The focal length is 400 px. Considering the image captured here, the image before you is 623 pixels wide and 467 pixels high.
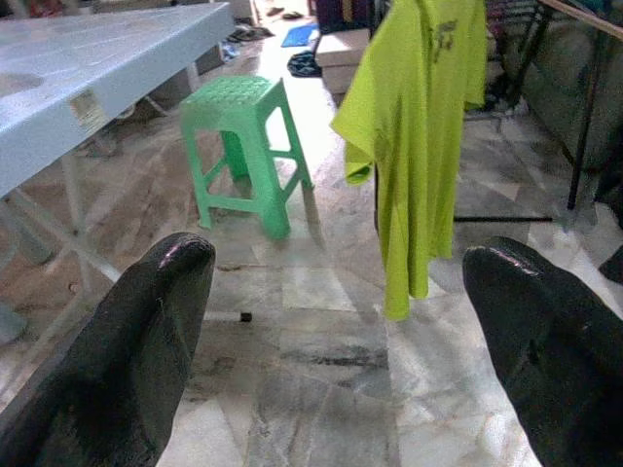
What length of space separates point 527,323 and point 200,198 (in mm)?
1315

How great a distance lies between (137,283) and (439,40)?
1.841 feet

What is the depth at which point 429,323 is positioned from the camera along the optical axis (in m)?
0.974

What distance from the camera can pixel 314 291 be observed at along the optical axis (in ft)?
3.589

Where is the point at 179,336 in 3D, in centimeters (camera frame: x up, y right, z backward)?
(-2.1, -2.7, -8.0)

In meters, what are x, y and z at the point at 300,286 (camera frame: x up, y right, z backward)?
(-0.147, -0.043, -1.113)

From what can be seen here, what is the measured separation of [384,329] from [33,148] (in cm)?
82.8

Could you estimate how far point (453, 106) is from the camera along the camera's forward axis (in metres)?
0.678

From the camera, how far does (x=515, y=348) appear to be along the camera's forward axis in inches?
3.18

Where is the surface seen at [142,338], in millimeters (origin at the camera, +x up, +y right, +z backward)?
(-17, -28, -64)

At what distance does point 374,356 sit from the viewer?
92.9 cm

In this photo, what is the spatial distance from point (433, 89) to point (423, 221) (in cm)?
21.4

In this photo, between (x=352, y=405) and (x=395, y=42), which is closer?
(x=395, y=42)

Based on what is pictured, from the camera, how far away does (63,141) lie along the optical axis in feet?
1.119

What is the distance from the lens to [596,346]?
0.202 feet

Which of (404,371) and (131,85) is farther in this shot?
(404,371)

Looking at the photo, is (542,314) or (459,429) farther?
(459,429)

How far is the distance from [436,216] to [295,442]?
56.6cm

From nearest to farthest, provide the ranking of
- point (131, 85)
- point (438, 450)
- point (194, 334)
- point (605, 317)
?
point (605, 317), point (194, 334), point (131, 85), point (438, 450)

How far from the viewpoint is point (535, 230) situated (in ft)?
3.886

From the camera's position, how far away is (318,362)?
0.936 m

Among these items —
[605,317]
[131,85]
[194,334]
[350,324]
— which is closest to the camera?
[605,317]

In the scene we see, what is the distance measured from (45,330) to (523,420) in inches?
50.93
